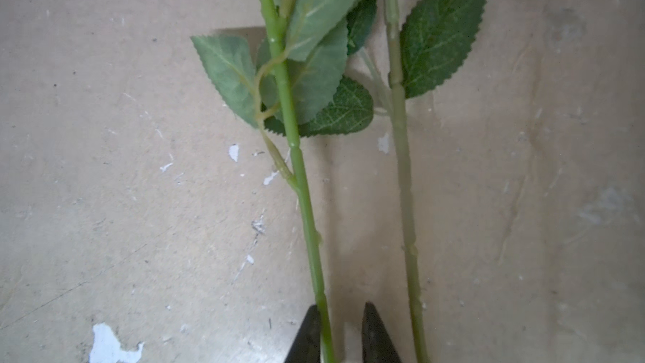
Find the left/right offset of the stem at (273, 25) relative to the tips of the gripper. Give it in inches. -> Estimate: 1.0 in left.
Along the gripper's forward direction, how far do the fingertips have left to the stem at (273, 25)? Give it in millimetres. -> 42 mm.
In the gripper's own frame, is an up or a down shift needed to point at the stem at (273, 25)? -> The gripper should go up.
